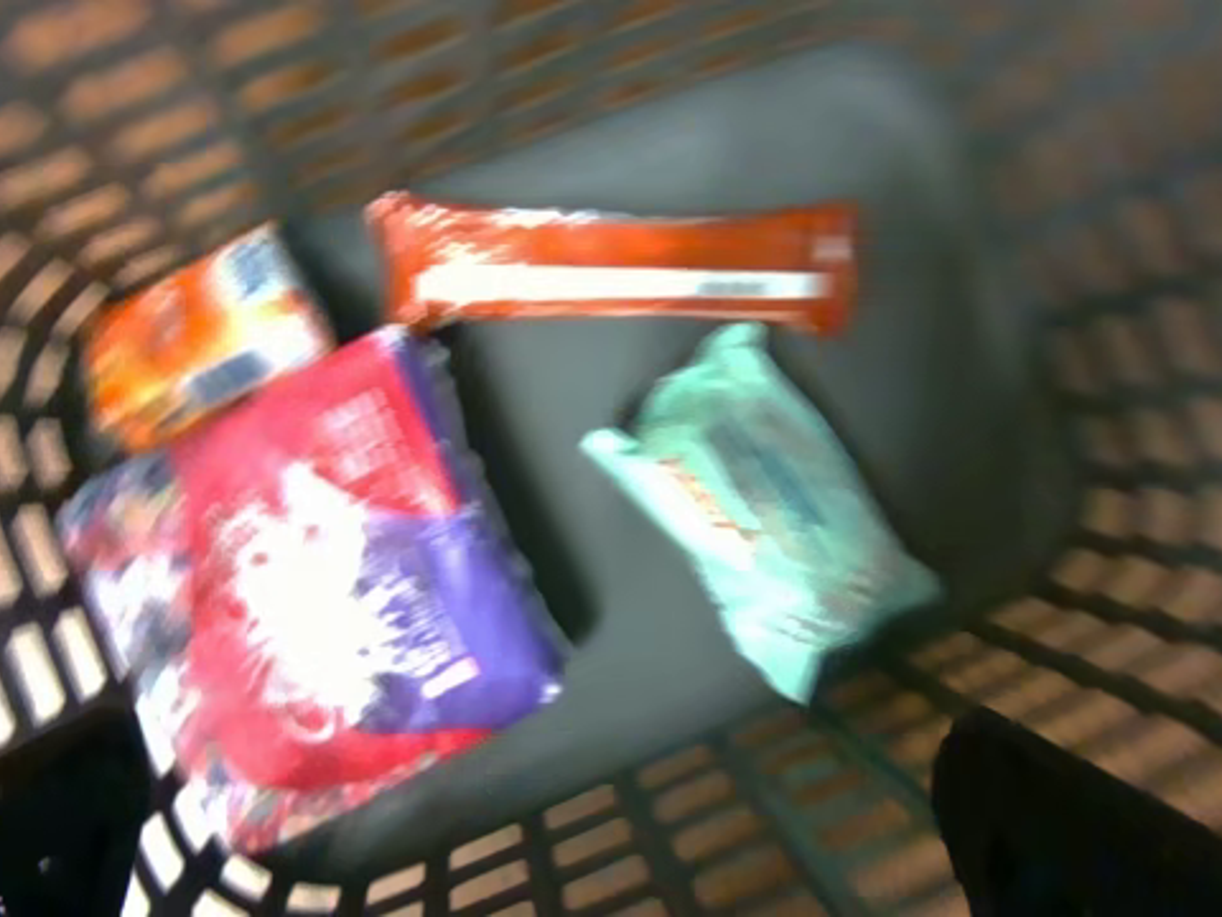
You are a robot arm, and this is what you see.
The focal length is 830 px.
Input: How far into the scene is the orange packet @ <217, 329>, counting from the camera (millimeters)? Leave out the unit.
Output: 268
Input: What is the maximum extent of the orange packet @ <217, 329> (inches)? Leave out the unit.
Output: 3.2
